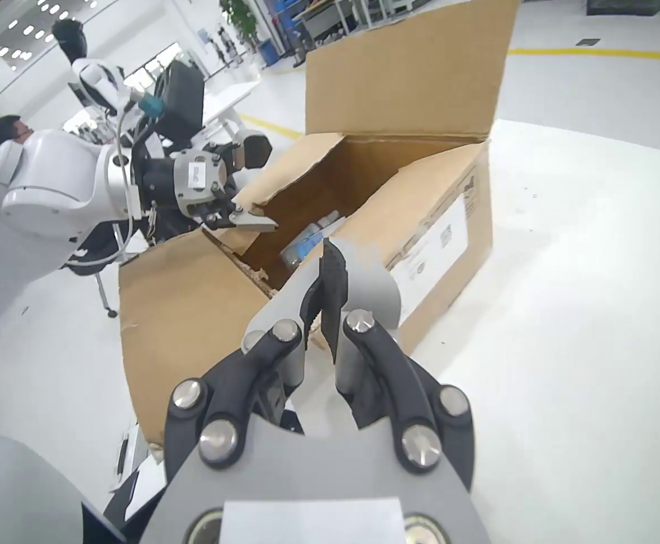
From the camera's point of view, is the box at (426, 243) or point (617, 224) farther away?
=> point (617, 224)
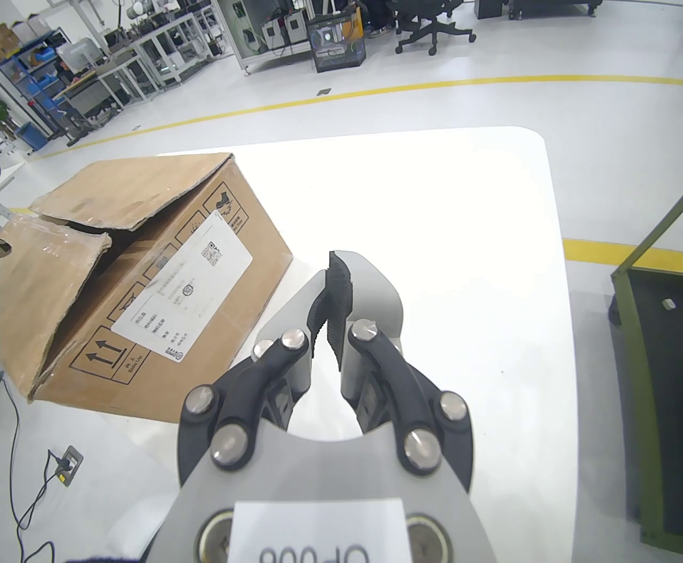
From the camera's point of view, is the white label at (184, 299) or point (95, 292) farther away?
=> white label at (184, 299)
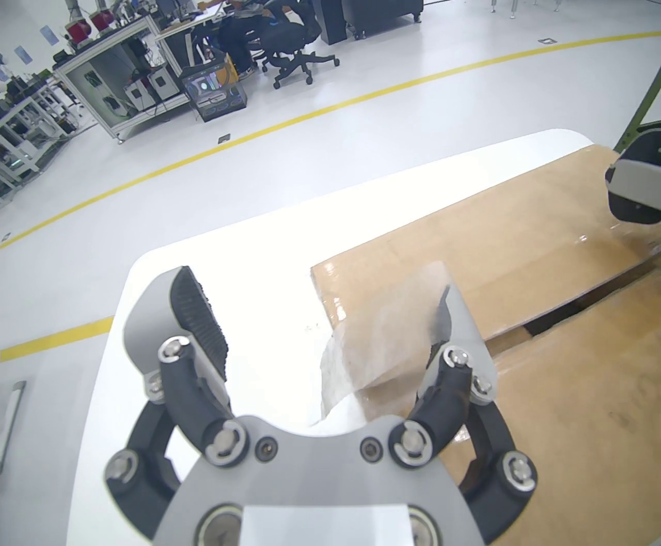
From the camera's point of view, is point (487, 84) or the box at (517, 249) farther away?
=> point (487, 84)
